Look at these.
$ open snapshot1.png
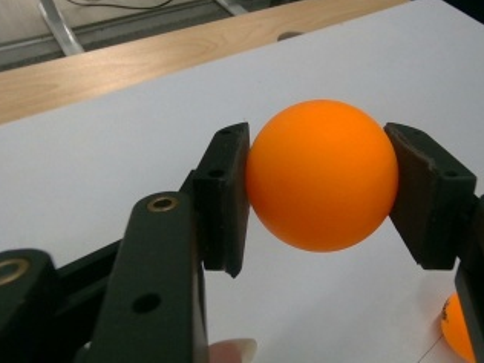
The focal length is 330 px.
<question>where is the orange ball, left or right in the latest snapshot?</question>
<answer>right</answer>
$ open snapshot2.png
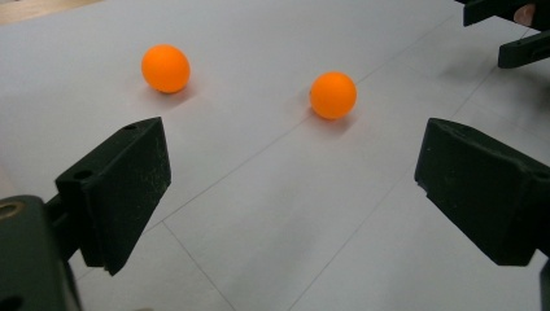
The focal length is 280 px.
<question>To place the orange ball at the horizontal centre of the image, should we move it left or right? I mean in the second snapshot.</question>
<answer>right</answer>
